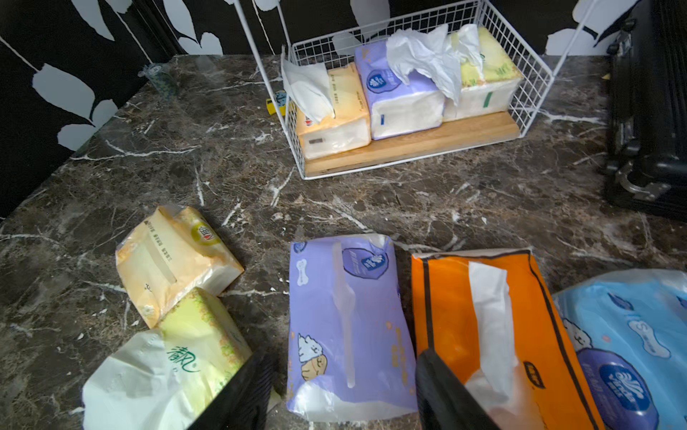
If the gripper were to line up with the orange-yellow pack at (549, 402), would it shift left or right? Right
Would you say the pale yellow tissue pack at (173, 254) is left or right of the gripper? Left
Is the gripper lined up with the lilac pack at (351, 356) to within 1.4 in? No
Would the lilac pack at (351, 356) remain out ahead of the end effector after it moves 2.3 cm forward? Yes
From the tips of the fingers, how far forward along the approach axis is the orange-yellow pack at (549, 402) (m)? Roughly 0.015 m
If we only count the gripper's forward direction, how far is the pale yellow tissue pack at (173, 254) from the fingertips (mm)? Roughly 145 mm
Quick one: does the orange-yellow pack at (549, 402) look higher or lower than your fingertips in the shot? Lower
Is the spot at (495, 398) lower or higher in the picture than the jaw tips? Lower
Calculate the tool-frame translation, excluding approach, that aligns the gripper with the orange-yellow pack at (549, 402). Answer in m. Right 0.114 m, down 0.053 m
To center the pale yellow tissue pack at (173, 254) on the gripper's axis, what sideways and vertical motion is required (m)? Left 0.175 m, down 0.053 m
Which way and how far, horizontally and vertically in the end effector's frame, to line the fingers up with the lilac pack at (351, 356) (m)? Right 0.008 m, down 0.072 m
